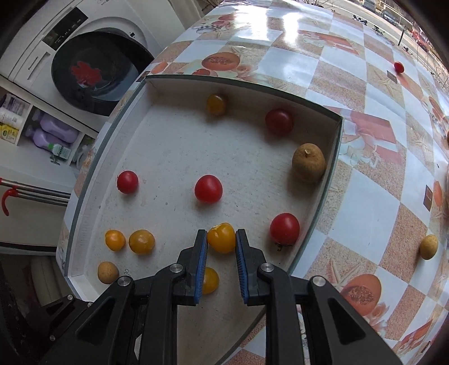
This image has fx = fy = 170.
Q1. right or left: where does the brown fruit seen at (307, 161) have to go to get to the red tomato seen at (208, 188)?
[A] right
[B] left
A1. [B]

Q2. Regarding the picture, is the yellow tomato seen at (222, 235) down or up from the brown fruit seen at (307, 161)?
[A] up
[B] down
A2. [B]

Q3. The brown fruit seen at (307, 161) is the destination. Which way should the yellow tomato seen at (222, 235) be pushed: left or right?
[A] right
[B] left
A3. [A]

Q4. Is the red tomato seen at (208, 188) narrow enough to go between the gripper's fingers at their full opening of 0.9 centimetres?
[A] Yes
[B] No
A4. [B]

